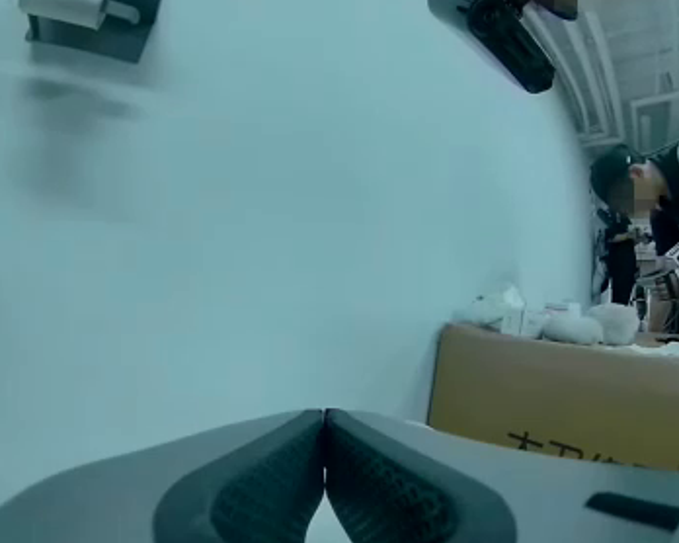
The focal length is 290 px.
> I need to know if the spot at pixel (248, 151) is closer than 100 cm to the camera. Answer in JSON.
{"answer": true}
> I need to know if the spot at pixel (71, 245) is closer than 50 cm to the camera. Answer in JSON.
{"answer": true}
> I need to know if the spot at pixel (67, 219) is closer than 20 cm to the camera. Answer in JSON.
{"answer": false}
> I need to know if the spot at pixel (521, 393) is closer than 30 cm to the camera. Answer in JSON.
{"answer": false}
> I need to know if the spot at pixel (227, 108) is closer than 20 cm to the camera. Answer in JSON.
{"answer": false}
> I need to know if the spot at pixel (143, 245) is closer than 20 cm to the camera. Answer in JSON.
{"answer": false}
